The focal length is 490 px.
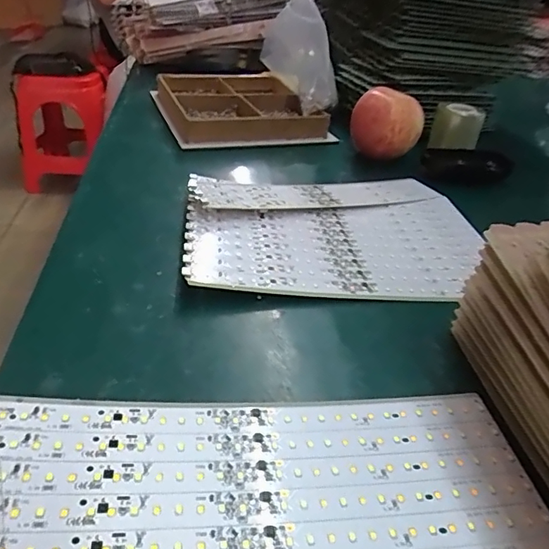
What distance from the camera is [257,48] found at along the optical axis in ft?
2.925

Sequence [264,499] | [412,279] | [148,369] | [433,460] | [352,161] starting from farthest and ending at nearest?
[352,161]
[412,279]
[148,369]
[433,460]
[264,499]

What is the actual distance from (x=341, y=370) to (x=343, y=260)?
12.7 centimetres

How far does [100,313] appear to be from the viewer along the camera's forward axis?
0.343 metres

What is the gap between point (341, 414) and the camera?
0.943 feet

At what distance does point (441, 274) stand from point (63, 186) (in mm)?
1893

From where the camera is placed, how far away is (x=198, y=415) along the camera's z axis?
0.276 meters

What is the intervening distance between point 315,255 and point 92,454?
0.242 m

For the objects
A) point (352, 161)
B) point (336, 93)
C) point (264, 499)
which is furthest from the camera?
point (336, 93)

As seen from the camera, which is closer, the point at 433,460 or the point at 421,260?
the point at 433,460

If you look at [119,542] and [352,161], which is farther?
[352,161]

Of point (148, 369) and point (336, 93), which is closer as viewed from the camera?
point (148, 369)

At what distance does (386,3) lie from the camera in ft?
2.179

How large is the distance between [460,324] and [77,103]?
1.932m

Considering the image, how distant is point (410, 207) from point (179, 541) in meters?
0.413

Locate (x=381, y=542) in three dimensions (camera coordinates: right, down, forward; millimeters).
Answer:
(50, 125, 228)

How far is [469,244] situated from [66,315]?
356 millimetres

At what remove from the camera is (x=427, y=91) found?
0.672 metres

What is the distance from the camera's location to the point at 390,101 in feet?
1.906

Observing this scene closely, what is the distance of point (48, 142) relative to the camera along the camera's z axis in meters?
2.020

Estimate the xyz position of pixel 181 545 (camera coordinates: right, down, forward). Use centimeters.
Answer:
(-4.1, 12.0, 21.5)

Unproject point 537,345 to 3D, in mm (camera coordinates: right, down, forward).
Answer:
(137, 37, 253)

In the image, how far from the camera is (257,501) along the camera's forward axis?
238 mm
